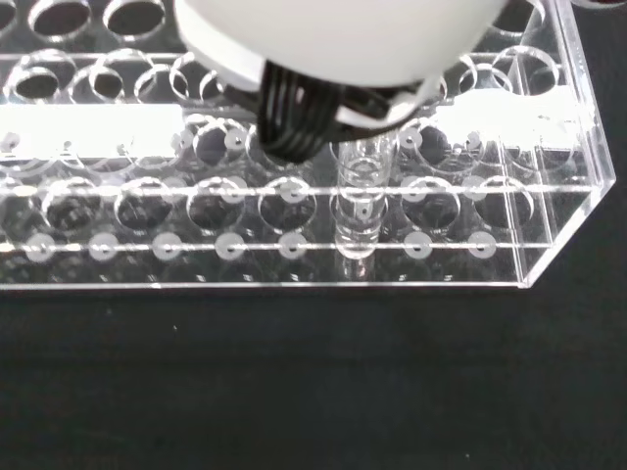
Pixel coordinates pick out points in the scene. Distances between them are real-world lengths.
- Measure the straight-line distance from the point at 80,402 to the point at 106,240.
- 58 mm
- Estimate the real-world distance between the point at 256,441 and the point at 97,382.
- 60 mm
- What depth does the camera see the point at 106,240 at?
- 224 mm
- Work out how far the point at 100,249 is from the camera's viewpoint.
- 226 mm
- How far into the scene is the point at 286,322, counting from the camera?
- 219 mm
